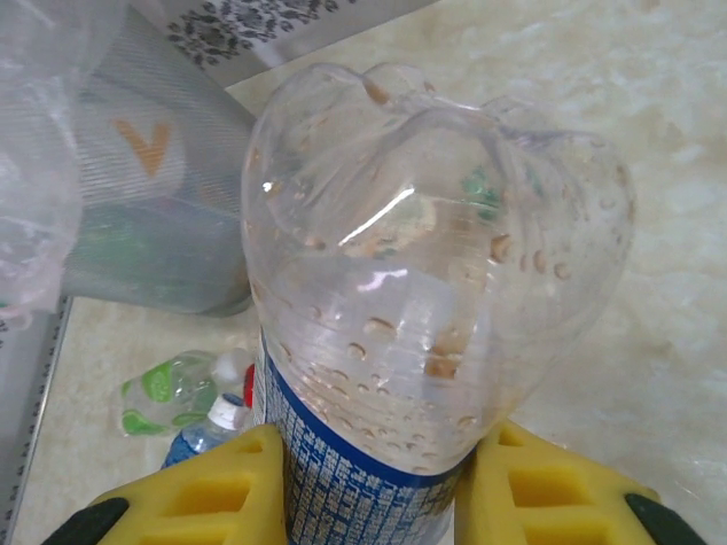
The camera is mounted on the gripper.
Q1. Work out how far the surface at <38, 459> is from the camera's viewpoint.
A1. 59.0 cm.

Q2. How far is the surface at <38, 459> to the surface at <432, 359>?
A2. 72.4 cm.

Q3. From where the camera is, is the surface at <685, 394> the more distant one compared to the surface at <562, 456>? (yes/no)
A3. Yes.

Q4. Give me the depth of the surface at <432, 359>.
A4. 6.9 cm.

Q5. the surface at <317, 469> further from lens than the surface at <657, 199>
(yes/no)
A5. No.

